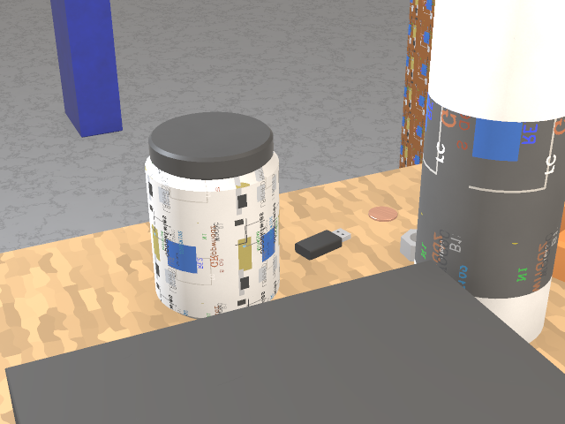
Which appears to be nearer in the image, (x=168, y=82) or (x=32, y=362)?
(x=32, y=362)

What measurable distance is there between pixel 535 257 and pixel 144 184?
215.9 centimetres

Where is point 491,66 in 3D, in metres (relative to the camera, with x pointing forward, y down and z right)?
(0.452, -0.077, 0.111)

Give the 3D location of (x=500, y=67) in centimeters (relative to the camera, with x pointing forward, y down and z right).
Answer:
(45.0, -7.7, 11.6)

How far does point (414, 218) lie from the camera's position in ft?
2.266

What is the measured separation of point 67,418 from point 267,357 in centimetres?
10.5

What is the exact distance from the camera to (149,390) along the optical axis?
41.7 cm

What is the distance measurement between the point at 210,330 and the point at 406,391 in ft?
0.369

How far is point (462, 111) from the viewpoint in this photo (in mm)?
472

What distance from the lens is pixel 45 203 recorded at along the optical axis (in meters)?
2.474

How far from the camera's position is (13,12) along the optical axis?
4387 millimetres

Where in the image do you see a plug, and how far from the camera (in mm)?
[321,243], 639 mm

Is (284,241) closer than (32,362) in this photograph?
No

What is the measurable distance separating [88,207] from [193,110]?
80.3 centimetres

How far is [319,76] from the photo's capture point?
3.472 meters

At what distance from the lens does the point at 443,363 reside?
1.428 feet

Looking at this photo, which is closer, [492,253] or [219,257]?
[492,253]

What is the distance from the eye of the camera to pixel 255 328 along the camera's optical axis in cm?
46.3
